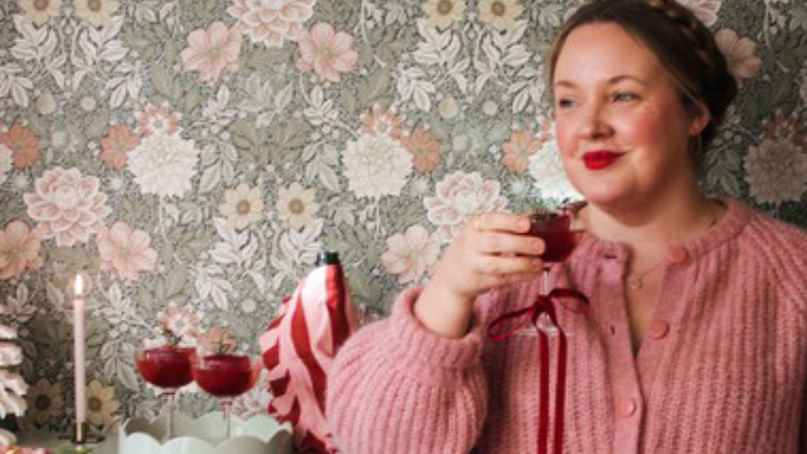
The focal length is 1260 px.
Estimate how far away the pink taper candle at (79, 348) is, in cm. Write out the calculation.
Edges: (78, 273), (81, 444)
Actual span ≈ 26.5 cm
Apparent span = √((81 - 78)² + (444 - 273)²) = 171 px
Distance = focal length · actual span / apparent span = 1260 · 26.5 / 171 = 195.3 cm
